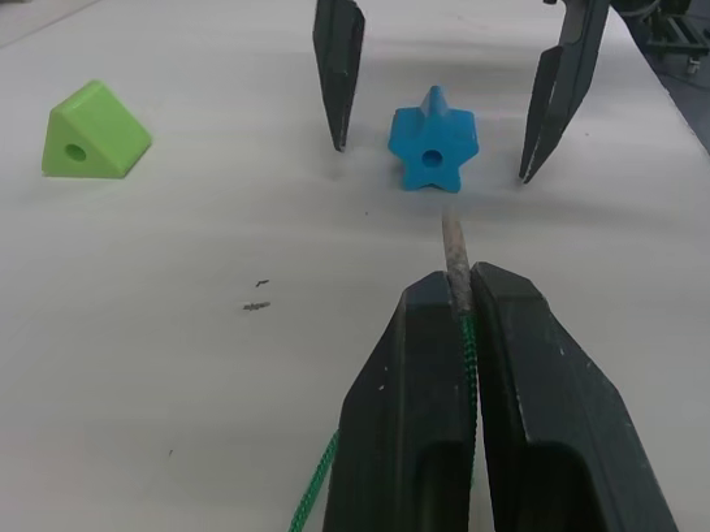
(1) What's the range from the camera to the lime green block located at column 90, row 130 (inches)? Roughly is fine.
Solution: 7 in
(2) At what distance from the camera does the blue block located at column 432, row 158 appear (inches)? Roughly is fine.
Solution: 8 in
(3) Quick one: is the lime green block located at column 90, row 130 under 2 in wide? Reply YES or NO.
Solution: YES
